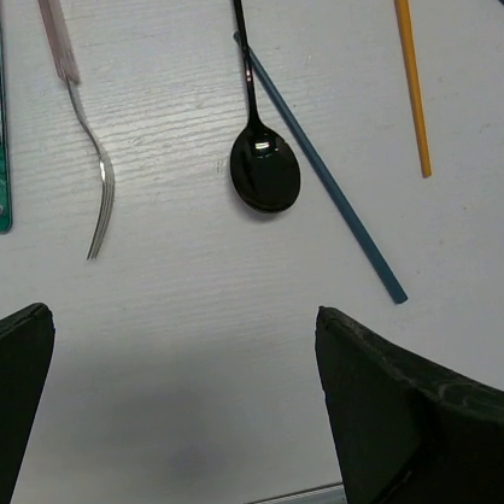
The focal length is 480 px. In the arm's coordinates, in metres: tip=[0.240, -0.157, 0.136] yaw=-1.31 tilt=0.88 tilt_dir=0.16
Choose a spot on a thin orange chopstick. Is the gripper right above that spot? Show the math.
Thin orange chopstick: at (403, 29)
Spot straight below the gripper: (166, 288)
Error right in the picture ≈ 0.139 m
Error up in the picture ≈ 0.154 m
Picture right, in the arm's axes = (cos(yaw), sin(yaw)) = (cos(-1.31), sin(-1.31)) = (0.258, -0.966)
Picture up, in the arm's axes = (-sin(yaw), cos(yaw)) = (0.966, 0.258)
Move = error right * picture right + error up * picture up = 0.139 * (0.258, -0.966) + 0.154 * (0.966, 0.258) = (0.185, -0.095) m
New position = tip + move = (0.240, -0.157) + (0.185, -0.095) = (0.425, -0.252) m
Distance to move = sqrt(0.185^2 + (-0.095)^2) = 0.208 m
Lined up (within 0.02 m)? 0.208 >= 0.02, so no
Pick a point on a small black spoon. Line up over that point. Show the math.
Small black spoon: at (263, 164)
Spot straight below the gripper: (166, 288)
Error right in the picture ≈ 0.052 m
Error up in the picture ≈ 0.070 m
Picture right, in the arm's axes = (cos(yaw), sin(yaw)) = (cos(-1.31), sin(-1.31)) = (0.258, -0.966)
Picture up, in the arm's axes = (-sin(yaw), cos(yaw)) = (0.966, 0.258)
Move = error right * picture right + error up * picture up = 0.052 * (0.258, -0.966) + 0.070 * (0.966, 0.258) = (0.081, -0.032) m
New position = tip + move = (0.240, -0.157) + (0.081, -0.032) = (0.321, -0.189) m
Distance to move = sqrt(0.081^2 + (-0.032)^2) = 0.087 m
Lined up before the move (within 0.02 m)? 0.087 >= 0.02, so no
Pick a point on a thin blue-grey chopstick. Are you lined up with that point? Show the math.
Thin blue-grey chopstick: at (375, 258)
Spot straight below the gripper: (166, 288)
Error right in the picture ≈ 0.125 m
Error up in the picture ≈ 0.018 m
Picture right, in the arm's axes = (cos(yaw), sin(yaw)) = (cos(-1.31), sin(-1.31)) = (0.258, -0.966)
Picture up, in the arm's axes = (-sin(yaw), cos(yaw)) = (0.966, 0.258)
Move = error right * picture right + error up * picture up = 0.125 * (0.258, -0.966) + 0.018 * (0.966, 0.258) = (0.050, -0.116) m
New position = tip + move = (0.240, -0.157) + (0.050, -0.116) = (0.290, -0.273) m
Distance to move = sqrt(0.050^2 + (-0.116)^2) = 0.126 m
Lined up (within 0.02 m)? 0.126 >= 0.02, so no
